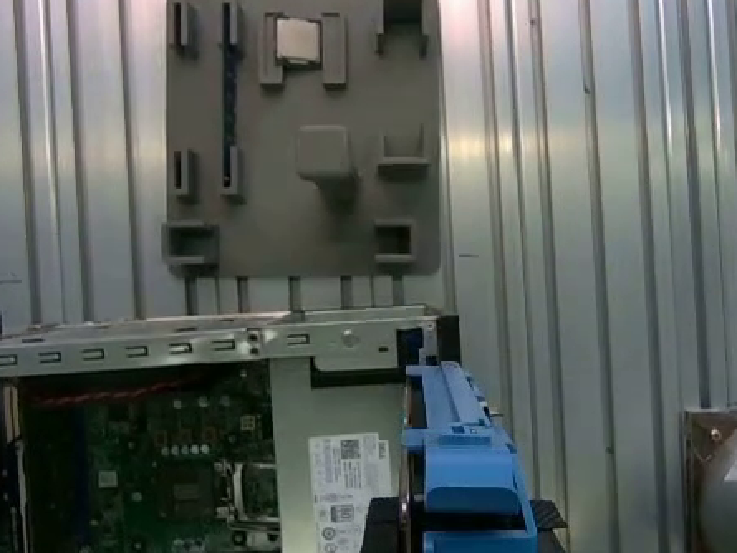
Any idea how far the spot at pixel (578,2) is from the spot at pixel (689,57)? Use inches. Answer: 3.9 inches.
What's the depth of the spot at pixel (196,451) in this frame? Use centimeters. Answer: 49.2 centimeters.
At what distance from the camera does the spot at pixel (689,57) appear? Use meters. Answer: 0.503 meters.
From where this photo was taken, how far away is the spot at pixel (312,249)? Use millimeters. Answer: 507 millimeters.
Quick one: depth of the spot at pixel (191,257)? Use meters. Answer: 0.474 meters.
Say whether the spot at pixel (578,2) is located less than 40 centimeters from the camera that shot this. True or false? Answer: False.
